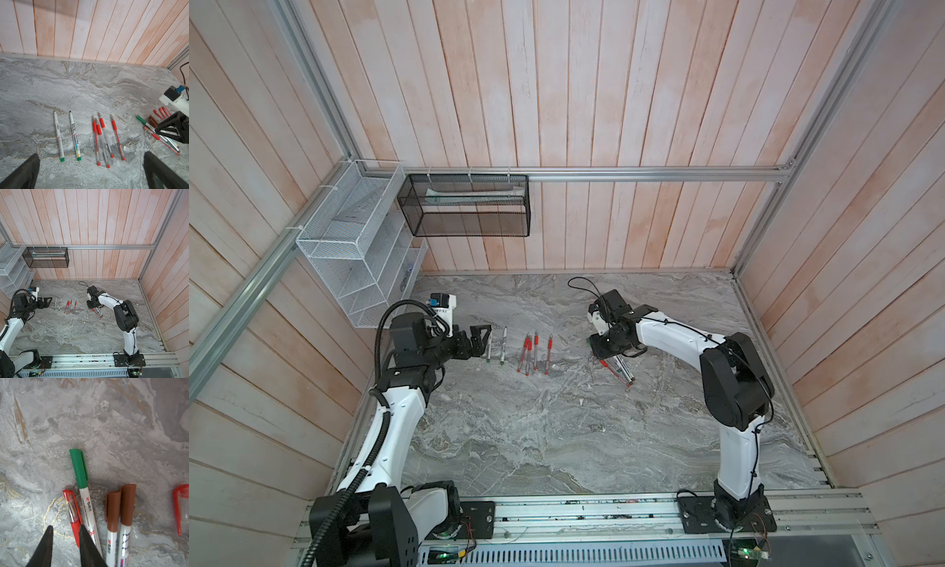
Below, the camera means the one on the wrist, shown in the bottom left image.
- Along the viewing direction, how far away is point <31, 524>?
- Roughly 12.4 centimetres from the viewpoint.
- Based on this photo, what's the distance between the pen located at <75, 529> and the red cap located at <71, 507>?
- That's roughly 2.4 centimetres.
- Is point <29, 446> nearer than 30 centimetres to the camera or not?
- Yes.
